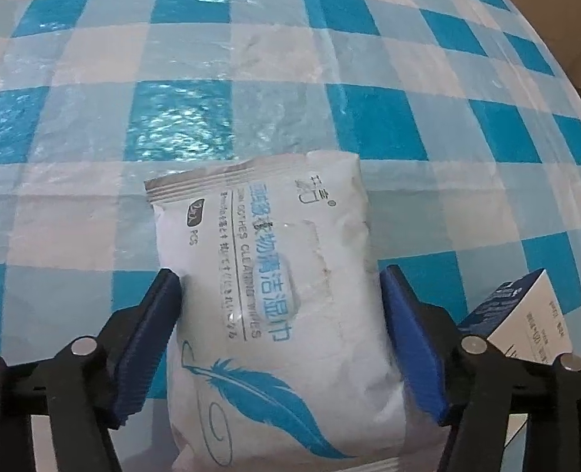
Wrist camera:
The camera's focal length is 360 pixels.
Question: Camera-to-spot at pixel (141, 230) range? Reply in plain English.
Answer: Maybe 154 mm.

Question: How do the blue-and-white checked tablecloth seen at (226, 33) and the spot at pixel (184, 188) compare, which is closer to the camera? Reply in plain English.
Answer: The spot at pixel (184, 188) is in front.

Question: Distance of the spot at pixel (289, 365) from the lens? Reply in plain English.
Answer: 102 mm from the camera.

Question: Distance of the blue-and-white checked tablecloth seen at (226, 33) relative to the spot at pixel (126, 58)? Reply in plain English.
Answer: Around 68 mm, point to point.

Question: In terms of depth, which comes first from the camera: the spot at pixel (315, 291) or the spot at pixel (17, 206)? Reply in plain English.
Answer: Closer: the spot at pixel (315, 291)

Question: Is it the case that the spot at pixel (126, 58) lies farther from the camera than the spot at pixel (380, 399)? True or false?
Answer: True.

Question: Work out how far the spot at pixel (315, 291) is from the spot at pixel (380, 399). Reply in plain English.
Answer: ~39 mm

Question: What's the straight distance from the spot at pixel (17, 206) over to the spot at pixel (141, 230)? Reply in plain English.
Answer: Roughly 70 mm.

